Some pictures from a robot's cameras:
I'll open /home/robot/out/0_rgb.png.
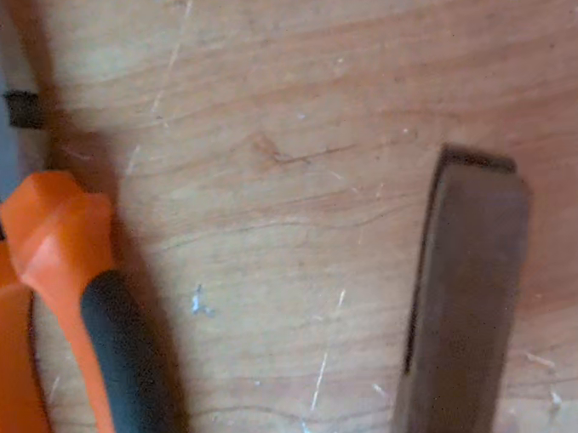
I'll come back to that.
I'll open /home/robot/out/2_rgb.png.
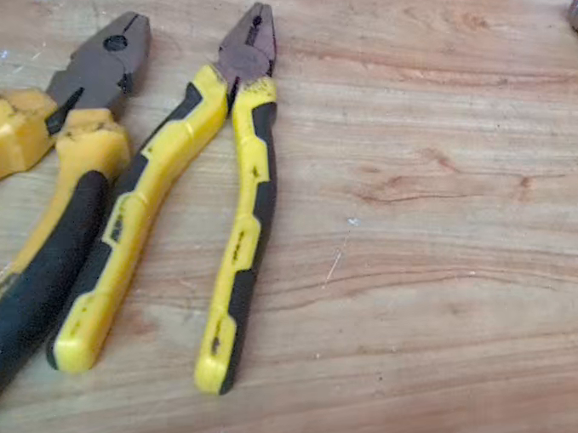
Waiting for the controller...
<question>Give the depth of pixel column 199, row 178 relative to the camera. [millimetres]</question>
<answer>roughly 229mm</answer>
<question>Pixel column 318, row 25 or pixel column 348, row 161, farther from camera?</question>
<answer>pixel column 318, row 25</answer>
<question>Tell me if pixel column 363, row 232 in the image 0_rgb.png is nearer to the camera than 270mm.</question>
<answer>yes</answer>
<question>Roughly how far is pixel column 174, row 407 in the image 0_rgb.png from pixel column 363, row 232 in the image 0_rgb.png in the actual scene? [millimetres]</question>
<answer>roughly 69mm</answer>
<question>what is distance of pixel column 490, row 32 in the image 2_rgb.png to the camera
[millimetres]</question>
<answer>roughly 330mm</answer>
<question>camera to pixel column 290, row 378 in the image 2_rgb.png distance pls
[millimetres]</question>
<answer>roughly 182mm</answer>
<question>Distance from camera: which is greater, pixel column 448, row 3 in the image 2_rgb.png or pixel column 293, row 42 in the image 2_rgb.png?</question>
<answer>pixel column 448, row 3 in the image 2_rgb.png</answer>
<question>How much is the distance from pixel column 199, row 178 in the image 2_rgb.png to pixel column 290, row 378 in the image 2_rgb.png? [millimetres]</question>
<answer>roughly 84mm</answer>
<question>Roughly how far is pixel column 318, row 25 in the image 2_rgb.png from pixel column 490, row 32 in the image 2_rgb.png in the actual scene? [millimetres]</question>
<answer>roughly 109mm</answer>
